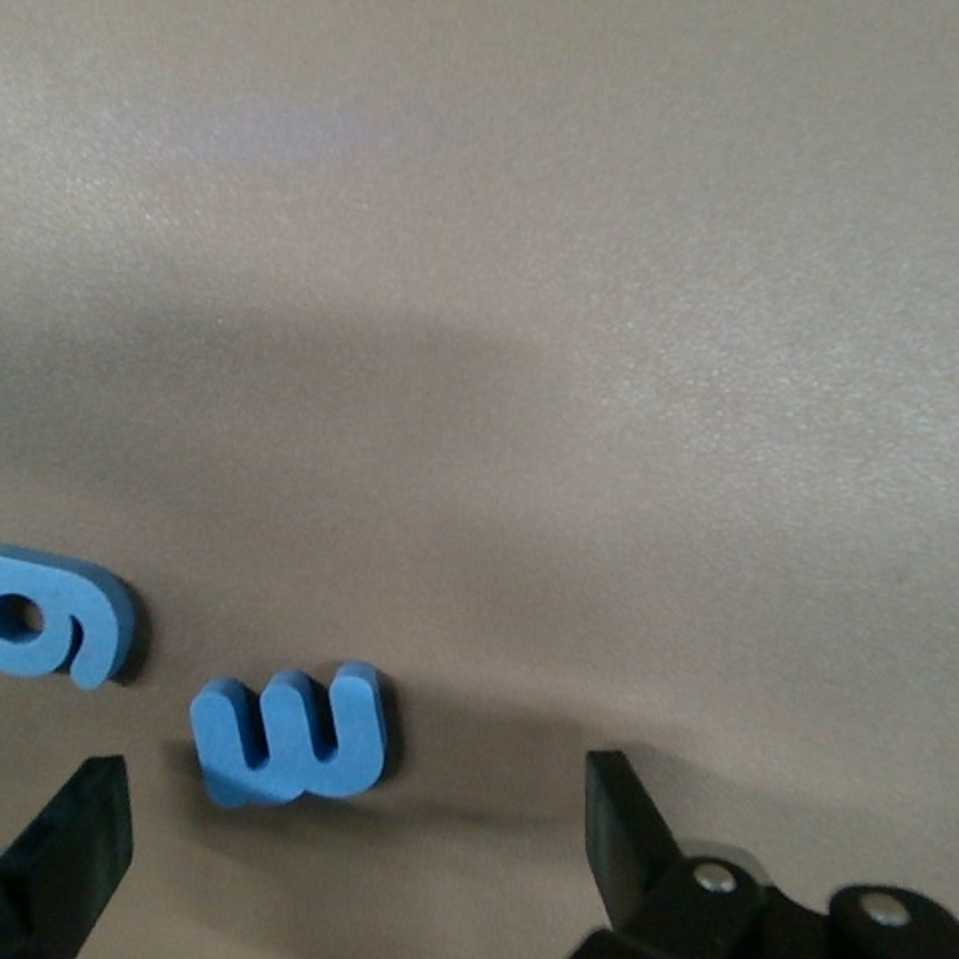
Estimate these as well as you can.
**Question:** In the wrist camera image, does the gripper need to move up or down to point straight at the blue looped letter at (82, 600)?
A: down
B: up
**Answer:** B

**Question:** To center the gripper on the blue looped letter at (82, 600), go left or right?
A: right
B: left
**Answer:** B

